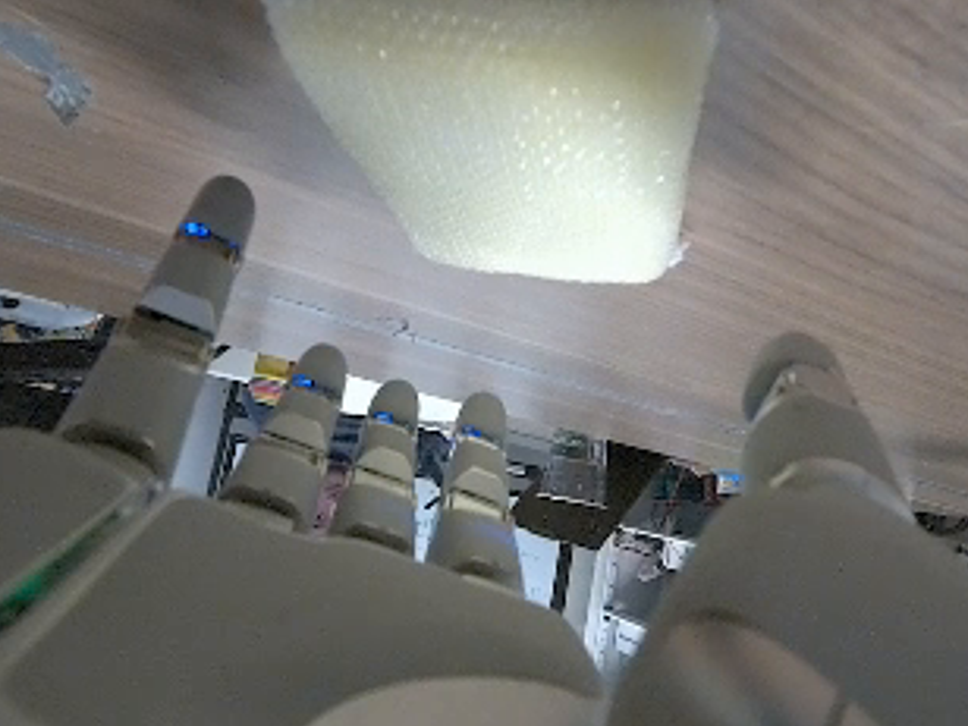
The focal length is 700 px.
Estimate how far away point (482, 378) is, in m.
0.53
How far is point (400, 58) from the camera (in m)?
0.11
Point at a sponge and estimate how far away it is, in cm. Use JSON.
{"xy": [501, 83], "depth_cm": 11.2}
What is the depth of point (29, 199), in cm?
29.1
